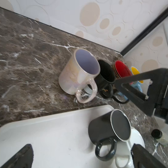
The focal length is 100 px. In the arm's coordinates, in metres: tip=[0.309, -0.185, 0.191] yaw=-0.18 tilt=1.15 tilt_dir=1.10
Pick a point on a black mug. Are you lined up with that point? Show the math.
Black mug: at (102, 127)
Going straight down, the gripper lands at: (36, 161)
Gap right in the picture ≈ 0.135 m
Gap up in the picture ≈ 0.071 m
Picture right, in the arm's axes = (cos(yaw), sin(yaw)) = (cos(-0.18), sin(-0.18)) = (0.984, -0.179)
Picture up, in the arm's axes = (-sin(yaw), cos(yaw)) = (0.179, 0.984)
Move = gap right × picture right + gap up × picture up = 0.135 × (0.984, -0.179) + 0.071 × (0.179, 0.984) = (0.146, 0.046) m
Target = tip + move = (0.309, -0.185) + (0.146, 0.046) = (0.455, -0.139) m
Length of the move = √(0.146² + 0.046²) = 0.153 m
Lined up (within 0.02 m)? 0.153 ≥ 0.02, so no
